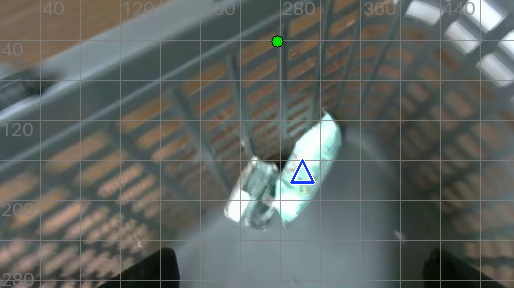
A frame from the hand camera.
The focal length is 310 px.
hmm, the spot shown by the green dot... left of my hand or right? Left.
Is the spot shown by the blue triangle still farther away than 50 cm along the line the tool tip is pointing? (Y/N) N.
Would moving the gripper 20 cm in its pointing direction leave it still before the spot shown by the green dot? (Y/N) N.
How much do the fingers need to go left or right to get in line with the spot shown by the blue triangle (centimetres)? Right 0.4 cm.
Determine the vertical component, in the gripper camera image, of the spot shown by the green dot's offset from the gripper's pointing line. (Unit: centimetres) Up 5.3 cm.
